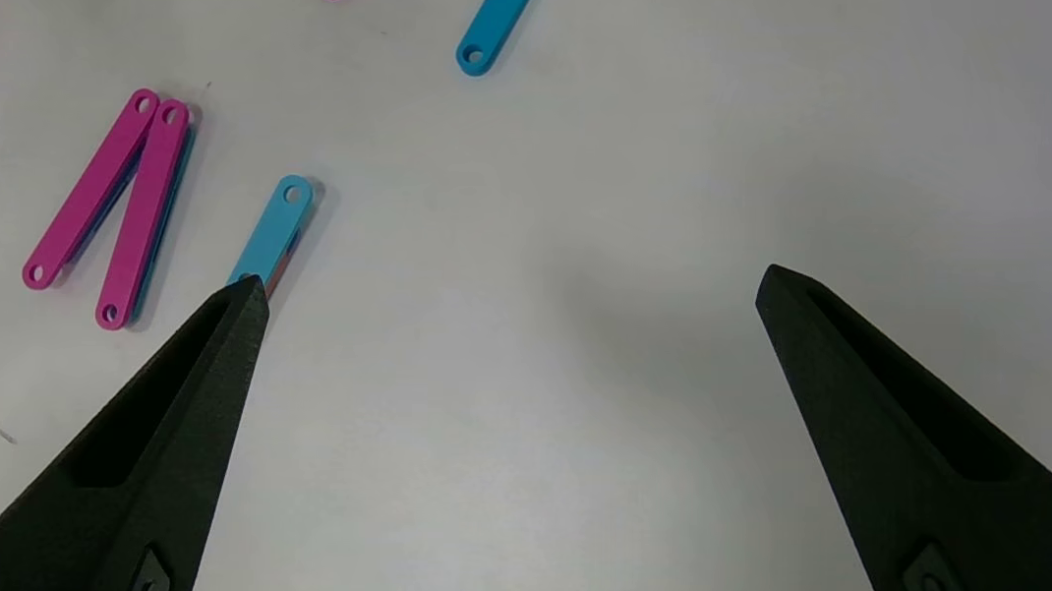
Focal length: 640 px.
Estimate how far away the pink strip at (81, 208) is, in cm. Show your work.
Real size ≈ 12.9 cm
Endpoints: (31, 288), (154, 93)
Apparent size = √((154 - 31)² + (288 - 93)²) = 231 px
Depth = focal length × real size / apparent size = 640 × 12.9 / 231 = 35.7 cm
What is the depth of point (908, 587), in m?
0.08
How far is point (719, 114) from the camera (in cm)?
28.9
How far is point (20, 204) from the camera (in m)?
0.38
